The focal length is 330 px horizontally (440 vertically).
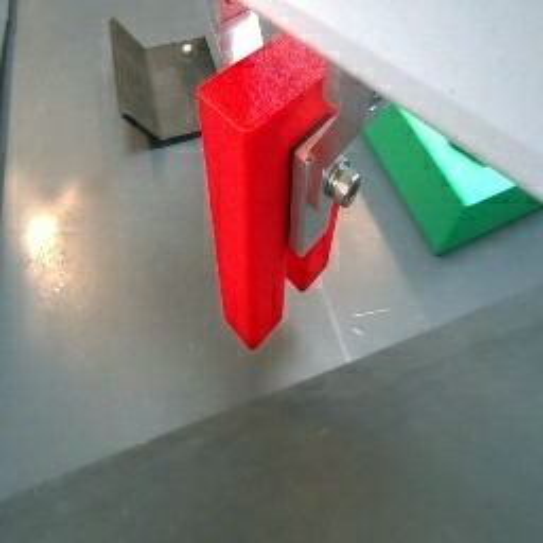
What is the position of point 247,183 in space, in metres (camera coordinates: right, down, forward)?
(-0.005, -0.020, 0.099)

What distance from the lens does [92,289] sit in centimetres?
25.5

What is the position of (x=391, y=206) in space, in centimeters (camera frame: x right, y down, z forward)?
(11.5, -4.4, 30.0)

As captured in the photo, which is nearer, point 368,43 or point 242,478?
point 368,43

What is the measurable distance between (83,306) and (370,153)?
0.903 ft

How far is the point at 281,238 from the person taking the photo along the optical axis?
0.419ft

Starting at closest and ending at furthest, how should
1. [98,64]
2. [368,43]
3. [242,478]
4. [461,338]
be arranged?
1. [368,43]
2. [242,478]
3. [461,338]
4. [98,64]

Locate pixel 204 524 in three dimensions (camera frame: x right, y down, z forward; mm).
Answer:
(-26, 81, 140)

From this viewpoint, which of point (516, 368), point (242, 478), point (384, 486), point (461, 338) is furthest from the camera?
point (461, 338)

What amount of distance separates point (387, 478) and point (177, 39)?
0.408m

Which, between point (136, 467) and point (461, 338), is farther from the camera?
point (461, 338)

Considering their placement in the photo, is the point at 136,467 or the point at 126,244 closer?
the point at 136,467

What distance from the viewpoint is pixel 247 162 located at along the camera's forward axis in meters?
0.094

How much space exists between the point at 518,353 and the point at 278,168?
0.179 meters

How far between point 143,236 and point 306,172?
208mm

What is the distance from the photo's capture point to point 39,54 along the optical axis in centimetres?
37.4

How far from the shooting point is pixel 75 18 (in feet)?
1.329

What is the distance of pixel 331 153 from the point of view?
10.5 cm

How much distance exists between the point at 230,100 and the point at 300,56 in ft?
0.083

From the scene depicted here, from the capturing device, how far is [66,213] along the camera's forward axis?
0.284 meters

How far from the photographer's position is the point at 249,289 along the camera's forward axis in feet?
0.436

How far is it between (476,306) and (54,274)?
335mm

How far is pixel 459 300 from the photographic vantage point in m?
0.263
